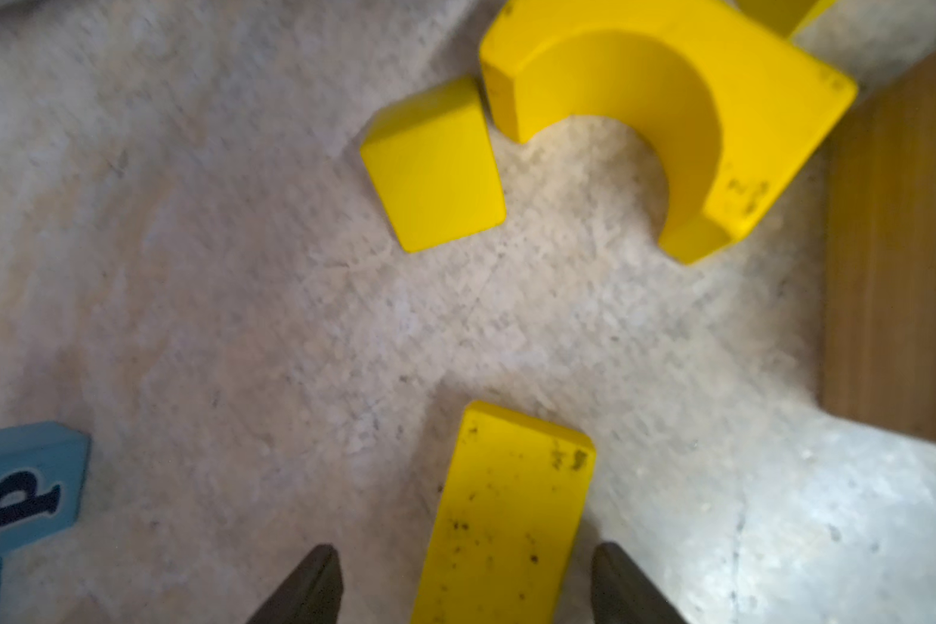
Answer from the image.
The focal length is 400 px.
[request] Treating the image as a 2D array with row 0 at the bottom, is the yellow brick at (649, 56) in a lower-numbered row than the yellow block at (522, 467)?
[reply] No.
[request] Would the yellow block at (522, 467) have a bigger row number than the yellow brick at (649, 56) in an image array where row 0 is the top?
[reply] Yes.
[request] Drag the yellow brick at (649, 56) horizontally toward the nearest side edge of the frame. Which of its sides is at the back, right or left?
[reply] Left.
